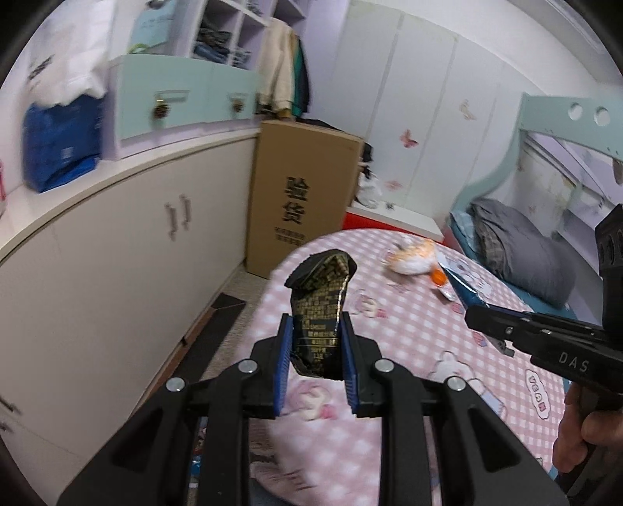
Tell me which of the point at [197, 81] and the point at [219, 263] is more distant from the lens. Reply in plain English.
That's the point at [219, 263].

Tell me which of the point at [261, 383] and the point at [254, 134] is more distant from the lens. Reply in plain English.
That's the point at [254, 134].

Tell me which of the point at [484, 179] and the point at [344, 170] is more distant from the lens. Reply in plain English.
That's the point at [484, 179].

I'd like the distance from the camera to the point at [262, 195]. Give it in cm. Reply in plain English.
Around 108.1 cm.

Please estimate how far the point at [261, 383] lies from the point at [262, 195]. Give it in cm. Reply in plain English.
I get 108.9 cm.

